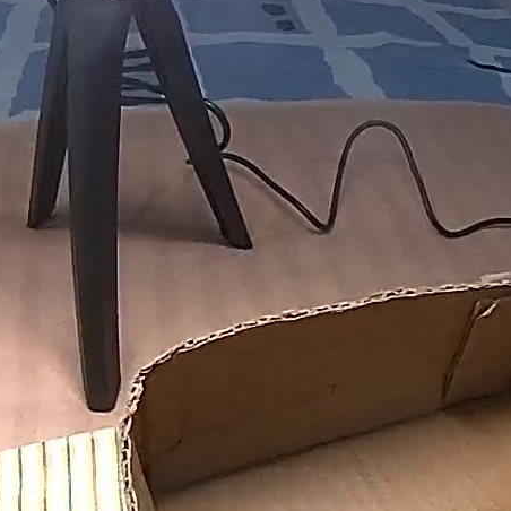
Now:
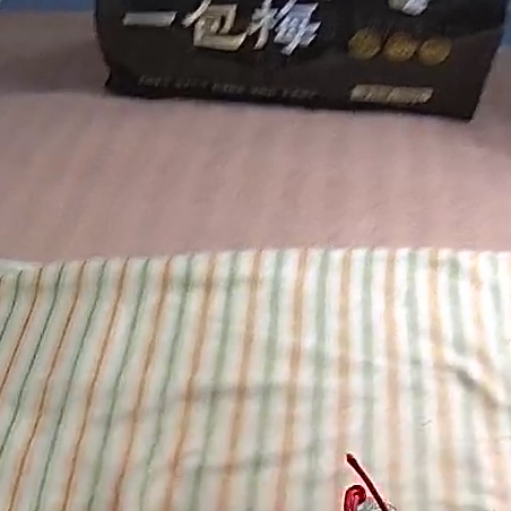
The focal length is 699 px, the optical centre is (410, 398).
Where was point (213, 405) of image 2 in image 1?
out of view
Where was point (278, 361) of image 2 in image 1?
out of view
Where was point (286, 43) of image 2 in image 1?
out of view
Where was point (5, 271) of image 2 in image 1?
out of view
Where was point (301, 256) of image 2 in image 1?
out of view
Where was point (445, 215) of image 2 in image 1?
out of view
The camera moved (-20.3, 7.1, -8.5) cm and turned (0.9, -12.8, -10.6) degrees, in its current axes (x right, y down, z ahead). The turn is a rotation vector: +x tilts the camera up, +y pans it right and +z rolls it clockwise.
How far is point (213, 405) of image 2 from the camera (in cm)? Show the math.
In image 1: out of view, so can't triangulate
Depth by eye ≈ 24.1 cm
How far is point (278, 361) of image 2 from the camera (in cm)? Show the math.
In image 1: out of view, so can't triangulate
Depth by eye ≈ 25.9 cm
